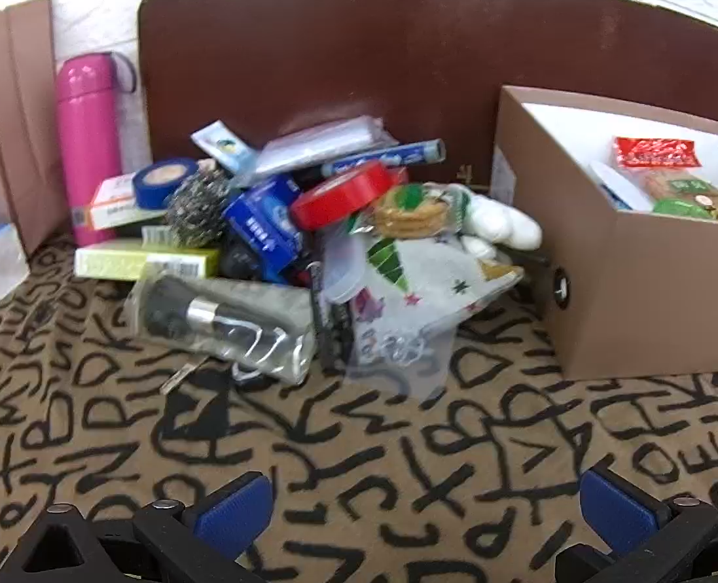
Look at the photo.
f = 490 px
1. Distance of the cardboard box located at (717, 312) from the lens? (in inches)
around 9.3 in
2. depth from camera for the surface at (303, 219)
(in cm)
around 33.6 cm
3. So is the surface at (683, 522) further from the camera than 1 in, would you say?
yes
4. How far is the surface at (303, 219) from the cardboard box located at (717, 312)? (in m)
around 0.277 m
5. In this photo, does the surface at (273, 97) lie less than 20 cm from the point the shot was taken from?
no
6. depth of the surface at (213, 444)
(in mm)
around 240 mm
